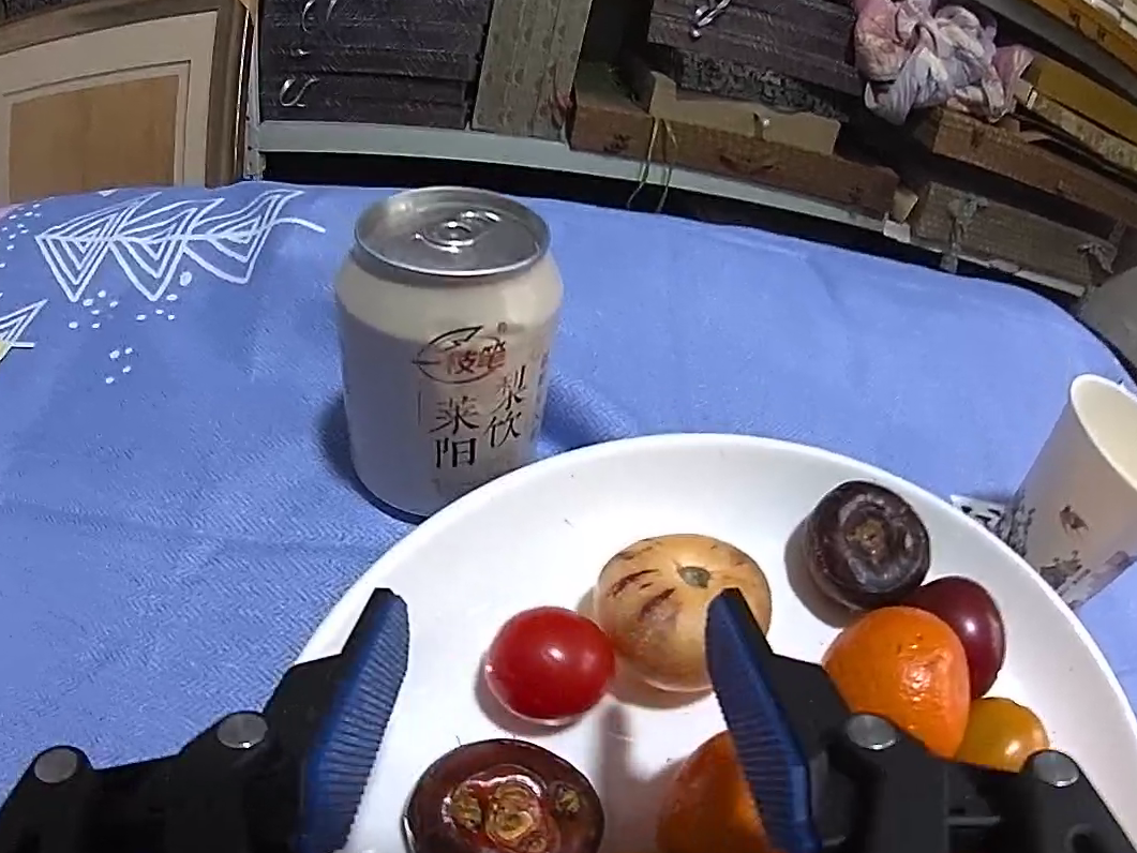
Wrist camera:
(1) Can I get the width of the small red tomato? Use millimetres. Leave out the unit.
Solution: 29
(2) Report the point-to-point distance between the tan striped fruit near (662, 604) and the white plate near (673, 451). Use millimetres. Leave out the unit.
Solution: 58
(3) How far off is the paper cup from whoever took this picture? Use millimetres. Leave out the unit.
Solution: 157
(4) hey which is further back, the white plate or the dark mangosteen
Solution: white plate
